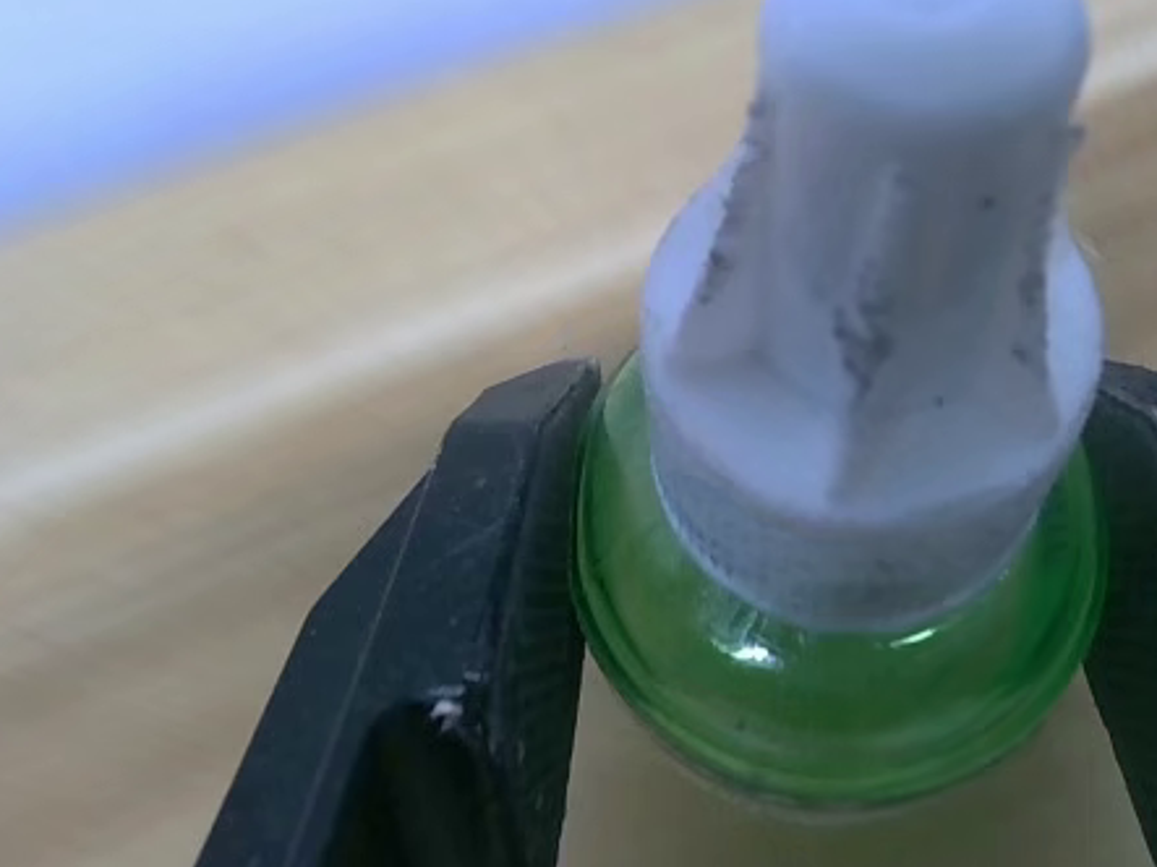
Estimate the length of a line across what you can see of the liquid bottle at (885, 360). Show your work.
Real size ≈ 2.8 cm
Edges: (639, 355), (1101, 365)
Size in pixels = √((1101 − 639)² + (365 − 355)²) = 462 px
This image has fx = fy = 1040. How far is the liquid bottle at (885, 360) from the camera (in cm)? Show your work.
Distance from the camera = focal length × real size / size in pixels = 1040 × 2.8 / 462 = 6.3 cm
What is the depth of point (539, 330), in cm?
14.9
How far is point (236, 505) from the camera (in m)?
0.133
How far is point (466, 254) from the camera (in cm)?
15.8
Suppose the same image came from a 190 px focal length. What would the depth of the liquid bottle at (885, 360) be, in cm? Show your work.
Distance from the camera = focal length × real size / size in pixels = 190 × 2.8 / 462 = 1.2 cm
